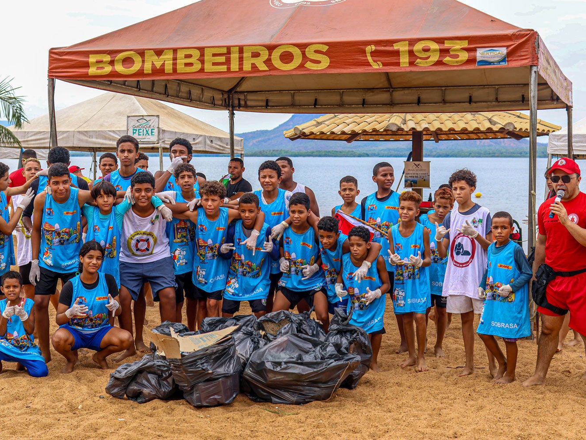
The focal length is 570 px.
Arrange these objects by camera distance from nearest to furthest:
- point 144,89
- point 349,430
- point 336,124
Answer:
point 349,430, point 144,89, point 336,124

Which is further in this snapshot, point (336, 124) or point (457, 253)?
point (336, 124)

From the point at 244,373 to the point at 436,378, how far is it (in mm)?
1876

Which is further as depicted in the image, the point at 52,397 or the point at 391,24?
the point at 391,24

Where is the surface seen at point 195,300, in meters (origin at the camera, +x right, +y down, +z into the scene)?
(-1.03, 0.85, 5.99)

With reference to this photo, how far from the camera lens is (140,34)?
21.5 feet

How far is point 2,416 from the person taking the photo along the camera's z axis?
409cm

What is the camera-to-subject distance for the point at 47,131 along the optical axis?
46.8ft

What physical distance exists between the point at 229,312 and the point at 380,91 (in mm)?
4863

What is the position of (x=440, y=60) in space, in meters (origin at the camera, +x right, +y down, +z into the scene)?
(1.41, -1.52, 5.44)

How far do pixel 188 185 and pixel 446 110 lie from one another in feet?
15.8

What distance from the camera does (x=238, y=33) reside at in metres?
6.33

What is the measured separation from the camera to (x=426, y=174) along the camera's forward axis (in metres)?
10.1

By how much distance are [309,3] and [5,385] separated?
5.17 meters

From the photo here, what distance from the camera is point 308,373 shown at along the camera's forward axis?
4.25m

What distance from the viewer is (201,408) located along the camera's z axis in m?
4.24

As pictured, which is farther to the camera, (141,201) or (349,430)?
(141,201)

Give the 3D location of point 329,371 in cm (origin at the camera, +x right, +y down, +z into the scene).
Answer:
(28, 115, 431)

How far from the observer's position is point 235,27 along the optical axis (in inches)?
257

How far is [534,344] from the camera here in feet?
20.7

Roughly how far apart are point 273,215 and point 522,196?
1441 inches

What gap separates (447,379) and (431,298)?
989mm

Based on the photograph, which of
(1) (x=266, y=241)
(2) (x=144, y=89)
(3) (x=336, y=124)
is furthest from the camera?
(3) (x=336, y=124)
